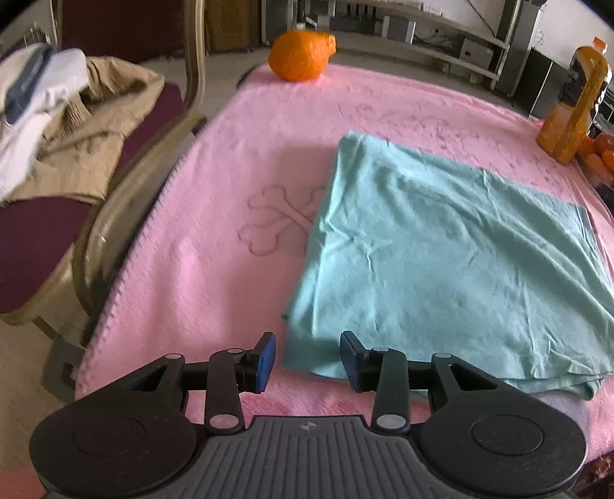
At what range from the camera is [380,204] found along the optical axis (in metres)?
0.22

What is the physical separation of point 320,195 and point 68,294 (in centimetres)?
24.8

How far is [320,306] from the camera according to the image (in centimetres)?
17.2

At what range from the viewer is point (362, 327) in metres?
0.17

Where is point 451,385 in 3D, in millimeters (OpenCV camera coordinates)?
(42, 34, 72)

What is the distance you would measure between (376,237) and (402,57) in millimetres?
2311

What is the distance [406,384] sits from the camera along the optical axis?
0.08 meters

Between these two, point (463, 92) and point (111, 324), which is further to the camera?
point (463, 92)

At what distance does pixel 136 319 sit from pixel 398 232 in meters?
0.20

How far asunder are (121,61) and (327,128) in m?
0.27

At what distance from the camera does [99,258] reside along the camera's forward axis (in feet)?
0.66

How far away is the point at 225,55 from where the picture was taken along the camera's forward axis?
160.1 centimetres

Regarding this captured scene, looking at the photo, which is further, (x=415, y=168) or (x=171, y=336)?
(x=415, y=168)

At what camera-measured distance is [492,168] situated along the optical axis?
0.30 m

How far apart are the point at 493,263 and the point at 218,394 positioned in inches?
9.02

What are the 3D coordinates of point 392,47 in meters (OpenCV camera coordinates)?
(0.635, -1.712, 1.619)

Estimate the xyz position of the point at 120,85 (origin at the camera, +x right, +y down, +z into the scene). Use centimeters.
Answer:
(-22.9, -22.5, 23.3)

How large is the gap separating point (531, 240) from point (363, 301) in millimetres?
202

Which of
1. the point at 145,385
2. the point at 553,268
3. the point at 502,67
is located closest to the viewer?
the point at 145,385

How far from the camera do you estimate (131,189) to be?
0.754 feet

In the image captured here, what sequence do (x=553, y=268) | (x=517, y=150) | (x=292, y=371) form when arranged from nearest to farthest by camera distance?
(x=292, y=371) < (x=553, y=268) < (x=517, y=150)

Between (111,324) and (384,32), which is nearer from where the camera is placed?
(111,324)

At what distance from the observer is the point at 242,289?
189 mm
